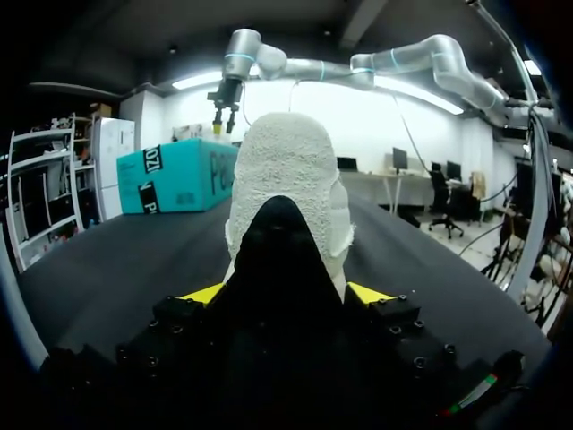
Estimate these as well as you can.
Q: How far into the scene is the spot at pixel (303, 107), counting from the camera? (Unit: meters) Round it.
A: 2.79 m
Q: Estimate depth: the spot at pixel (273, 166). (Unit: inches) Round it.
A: 4 in
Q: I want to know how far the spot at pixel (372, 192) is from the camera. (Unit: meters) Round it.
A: 3.25 m
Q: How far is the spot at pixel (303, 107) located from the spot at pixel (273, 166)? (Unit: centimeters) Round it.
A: 329 cm
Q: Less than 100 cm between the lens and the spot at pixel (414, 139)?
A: No
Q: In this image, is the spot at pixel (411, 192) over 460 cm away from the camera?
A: No
